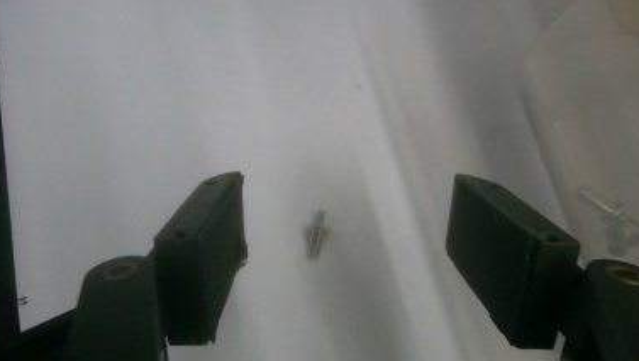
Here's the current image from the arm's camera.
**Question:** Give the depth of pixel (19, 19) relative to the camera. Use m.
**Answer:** I'd estimate 0.154m.

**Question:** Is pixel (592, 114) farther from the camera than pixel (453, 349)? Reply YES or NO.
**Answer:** YES

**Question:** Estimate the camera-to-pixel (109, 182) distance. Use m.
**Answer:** Its depth is about 0.142m.

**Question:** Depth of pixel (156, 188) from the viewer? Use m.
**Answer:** About 0.143m.

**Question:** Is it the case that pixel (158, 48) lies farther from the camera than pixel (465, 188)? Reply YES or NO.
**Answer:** YES

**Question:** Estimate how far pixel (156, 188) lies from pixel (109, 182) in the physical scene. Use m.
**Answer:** 0.019m

